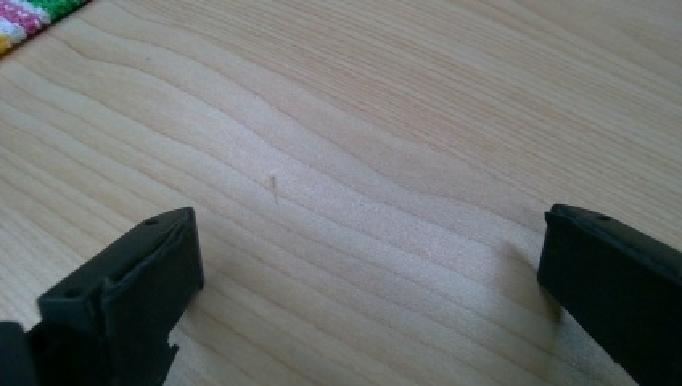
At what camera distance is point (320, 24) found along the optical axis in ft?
0.470

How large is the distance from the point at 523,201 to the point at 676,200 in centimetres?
4.7

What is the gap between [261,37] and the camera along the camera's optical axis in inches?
5.52

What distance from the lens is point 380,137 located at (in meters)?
0.118

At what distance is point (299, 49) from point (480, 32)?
0.073 m

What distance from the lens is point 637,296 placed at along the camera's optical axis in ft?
0.198

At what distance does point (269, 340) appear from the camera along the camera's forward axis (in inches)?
3.55

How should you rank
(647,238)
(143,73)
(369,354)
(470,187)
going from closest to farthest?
(647,238) → (369,354) → (470,187) → (143,73)

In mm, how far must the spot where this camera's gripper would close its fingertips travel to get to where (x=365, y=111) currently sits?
37

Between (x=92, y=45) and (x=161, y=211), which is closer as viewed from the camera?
(x=161, y=211)

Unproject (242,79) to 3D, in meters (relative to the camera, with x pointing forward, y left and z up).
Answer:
(0.130, 0.037, 0.042)

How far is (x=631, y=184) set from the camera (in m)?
0.110

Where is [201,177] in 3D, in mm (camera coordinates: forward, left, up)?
(111, 44, 5)

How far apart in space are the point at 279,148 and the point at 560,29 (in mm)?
125

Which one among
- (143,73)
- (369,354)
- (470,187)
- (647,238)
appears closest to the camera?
(647,238)

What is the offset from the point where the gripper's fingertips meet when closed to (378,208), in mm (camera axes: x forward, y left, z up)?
(-6, -3, 2)

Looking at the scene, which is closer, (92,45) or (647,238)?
(647,238)

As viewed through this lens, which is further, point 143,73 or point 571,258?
point 143,73

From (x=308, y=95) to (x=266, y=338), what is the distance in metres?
0.082

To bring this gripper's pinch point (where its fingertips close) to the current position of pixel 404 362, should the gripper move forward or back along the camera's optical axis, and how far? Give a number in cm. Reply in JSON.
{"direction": "back", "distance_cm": 2.5}

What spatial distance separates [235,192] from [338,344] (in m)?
0.054

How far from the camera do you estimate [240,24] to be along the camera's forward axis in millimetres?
143

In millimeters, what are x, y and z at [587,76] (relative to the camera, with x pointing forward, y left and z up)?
(131, -93, 44)

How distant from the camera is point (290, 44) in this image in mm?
138

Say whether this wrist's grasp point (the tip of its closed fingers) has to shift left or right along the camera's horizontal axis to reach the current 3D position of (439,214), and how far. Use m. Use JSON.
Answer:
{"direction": "right", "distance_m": 0.021}

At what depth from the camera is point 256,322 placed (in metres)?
0.092

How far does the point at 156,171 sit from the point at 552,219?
0.372 ft
